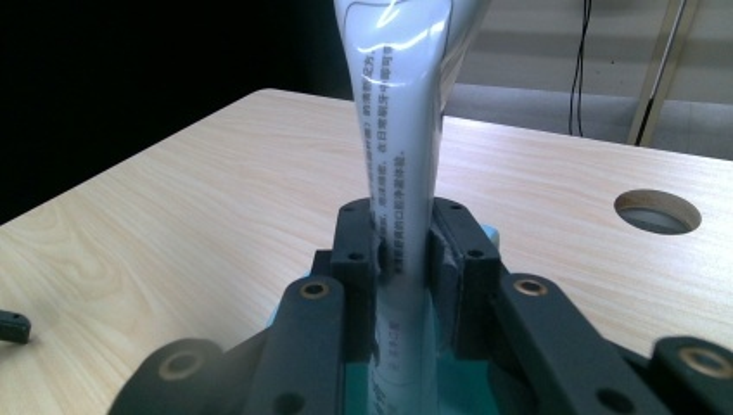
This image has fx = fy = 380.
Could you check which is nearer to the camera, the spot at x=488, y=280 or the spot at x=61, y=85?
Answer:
The spot at x=488, y=280
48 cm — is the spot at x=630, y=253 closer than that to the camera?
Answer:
Yes
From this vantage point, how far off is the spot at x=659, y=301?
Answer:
~21 cm
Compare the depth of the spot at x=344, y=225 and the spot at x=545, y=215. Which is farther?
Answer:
The spot at x=545, y=215
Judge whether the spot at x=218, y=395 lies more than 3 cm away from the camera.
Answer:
Yes
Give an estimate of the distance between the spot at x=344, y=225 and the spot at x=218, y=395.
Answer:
~5 cm
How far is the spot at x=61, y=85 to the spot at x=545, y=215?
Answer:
~105 cm
